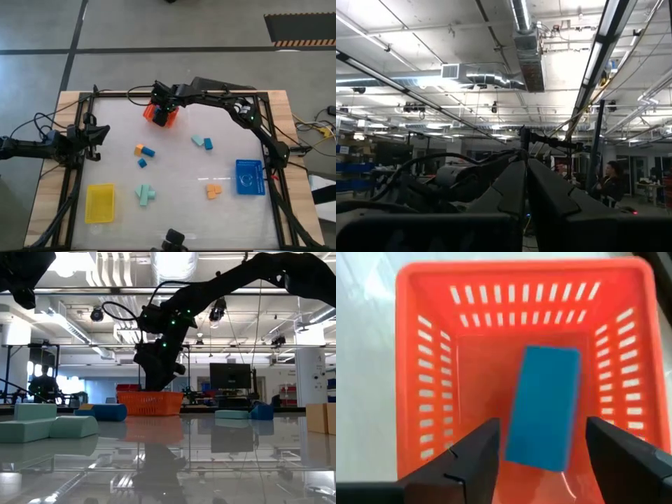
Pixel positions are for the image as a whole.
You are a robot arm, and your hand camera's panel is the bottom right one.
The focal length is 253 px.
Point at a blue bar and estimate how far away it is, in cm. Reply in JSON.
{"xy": [543, 407], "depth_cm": 13.1}
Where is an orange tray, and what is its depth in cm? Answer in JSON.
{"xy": [426, 389], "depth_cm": 12.1}
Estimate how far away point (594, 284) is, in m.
0.129
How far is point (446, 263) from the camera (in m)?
0.113
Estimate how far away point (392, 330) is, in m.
0.163
